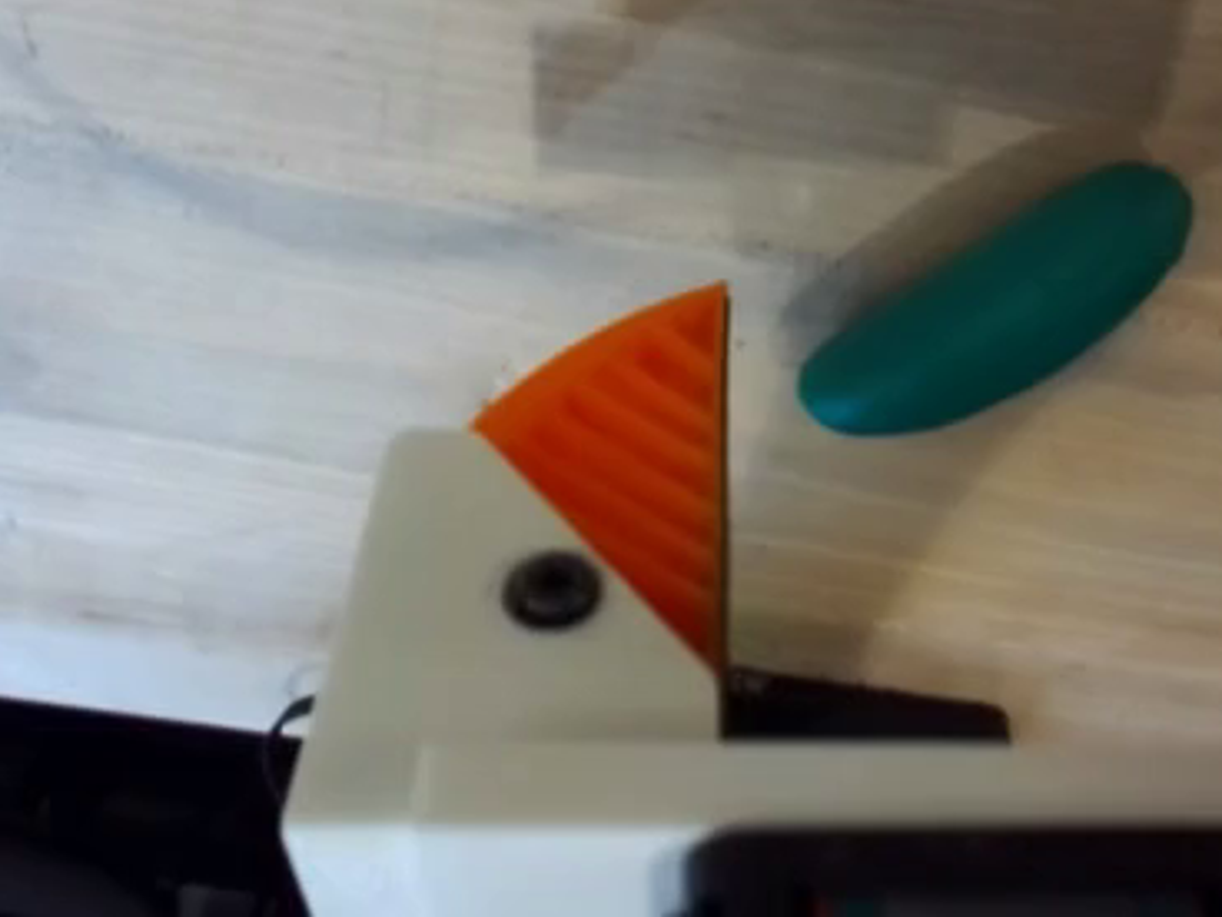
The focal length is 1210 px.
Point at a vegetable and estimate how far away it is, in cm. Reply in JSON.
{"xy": [1004, 300], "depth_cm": 24.4}
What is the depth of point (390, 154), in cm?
25.7
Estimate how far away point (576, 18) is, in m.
0.237
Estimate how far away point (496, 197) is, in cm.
26.1
